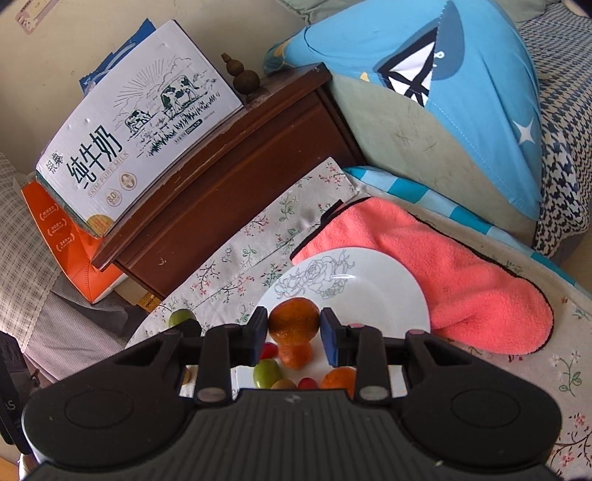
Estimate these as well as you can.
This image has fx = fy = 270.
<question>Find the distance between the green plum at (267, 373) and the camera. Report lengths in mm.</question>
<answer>About 236 millimetres</answer>
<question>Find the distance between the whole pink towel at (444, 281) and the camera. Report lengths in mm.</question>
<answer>About 207 millimetres</answer>
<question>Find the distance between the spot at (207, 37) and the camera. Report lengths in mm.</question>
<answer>About 540 millimetres</answer>
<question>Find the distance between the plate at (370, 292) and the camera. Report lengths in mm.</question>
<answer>About 249 millimetres</answer>
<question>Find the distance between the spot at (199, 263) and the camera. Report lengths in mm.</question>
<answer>About 456 millimetres</answer>
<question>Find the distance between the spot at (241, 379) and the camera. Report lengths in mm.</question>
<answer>About 264 millimetres</answer>
